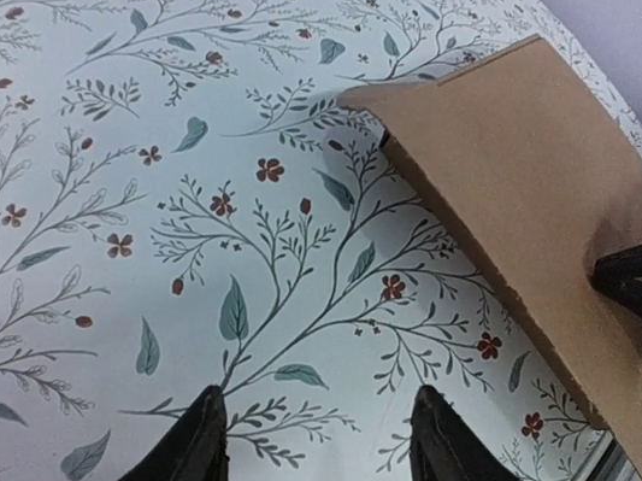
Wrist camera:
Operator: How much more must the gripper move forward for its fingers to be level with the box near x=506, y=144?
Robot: 15.0 cm
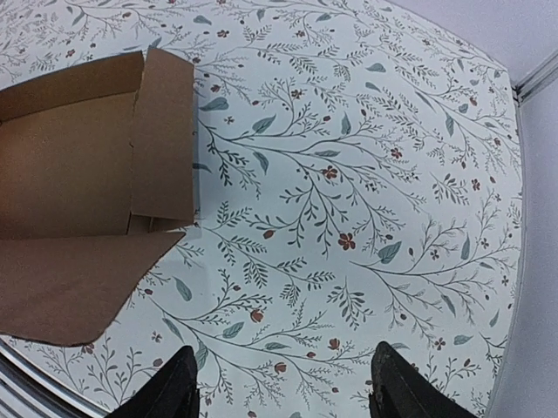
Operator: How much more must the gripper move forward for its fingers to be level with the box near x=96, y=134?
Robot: 24.3 cm
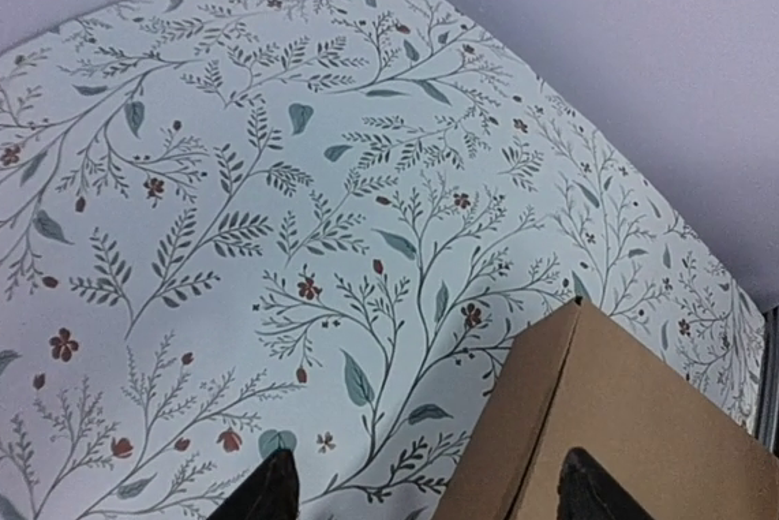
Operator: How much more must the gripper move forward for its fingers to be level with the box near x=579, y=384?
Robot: 10.8 cm
